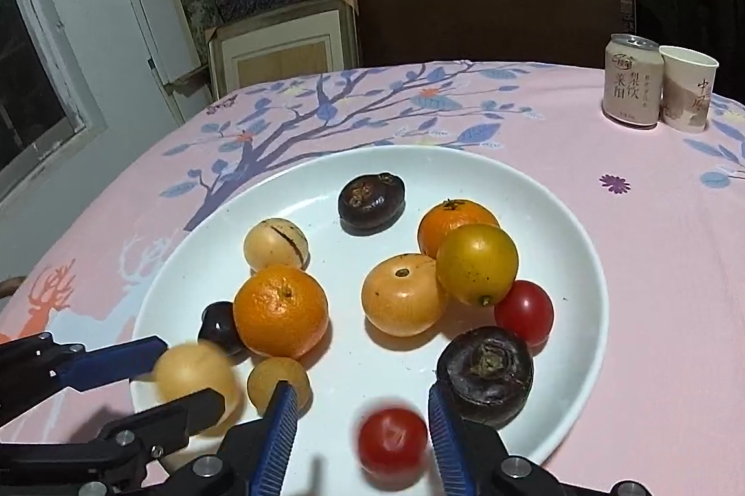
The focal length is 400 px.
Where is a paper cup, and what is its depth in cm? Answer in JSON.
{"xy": [683, 117], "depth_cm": 28.8}
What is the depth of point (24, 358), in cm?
13.5
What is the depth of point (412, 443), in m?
0.133
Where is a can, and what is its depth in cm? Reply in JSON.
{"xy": [633, 81], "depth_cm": 28.3}
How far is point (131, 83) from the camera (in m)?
1.132
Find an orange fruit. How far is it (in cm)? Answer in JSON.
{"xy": [280, 309], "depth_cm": 18.3}
